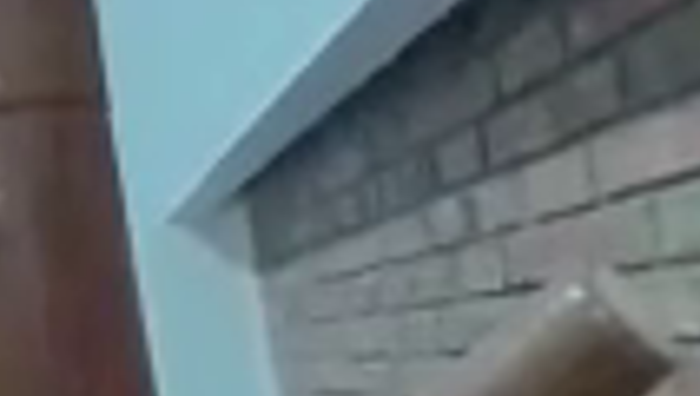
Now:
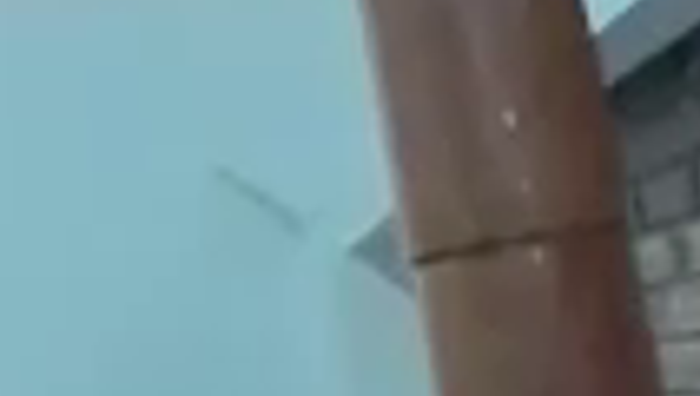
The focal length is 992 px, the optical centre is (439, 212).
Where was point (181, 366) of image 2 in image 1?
hidden
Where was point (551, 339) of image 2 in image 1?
[2, 197]
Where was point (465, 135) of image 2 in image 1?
out of view
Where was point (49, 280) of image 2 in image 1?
out of view
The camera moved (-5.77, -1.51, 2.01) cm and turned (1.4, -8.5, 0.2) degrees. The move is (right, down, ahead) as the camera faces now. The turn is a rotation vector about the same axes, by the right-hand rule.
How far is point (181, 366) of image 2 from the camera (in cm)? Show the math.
Match in image 1: hidden, so can't triangulate
Depth by eye ~ 185.6 cm
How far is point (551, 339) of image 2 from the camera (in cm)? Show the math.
Match in image 1: (2, 197)
Lens distortion: too large to triangulate
Depth by eye ~ 12.9 cm
